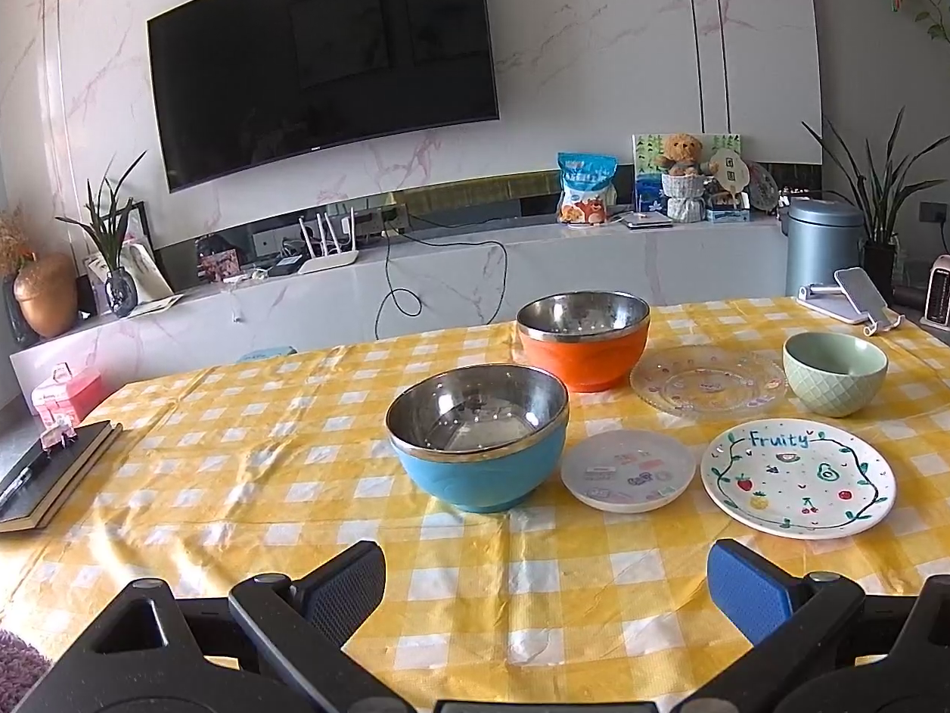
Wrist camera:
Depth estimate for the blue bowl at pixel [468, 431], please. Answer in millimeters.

414 mm

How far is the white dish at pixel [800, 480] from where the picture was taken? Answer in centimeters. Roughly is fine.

38 cm

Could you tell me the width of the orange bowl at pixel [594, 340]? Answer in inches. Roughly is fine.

5 in

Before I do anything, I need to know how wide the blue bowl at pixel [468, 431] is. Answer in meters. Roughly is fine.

0.12 m

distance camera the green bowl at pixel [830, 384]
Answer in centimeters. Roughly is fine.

42 cm

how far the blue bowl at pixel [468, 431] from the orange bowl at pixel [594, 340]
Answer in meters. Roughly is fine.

0.15 m

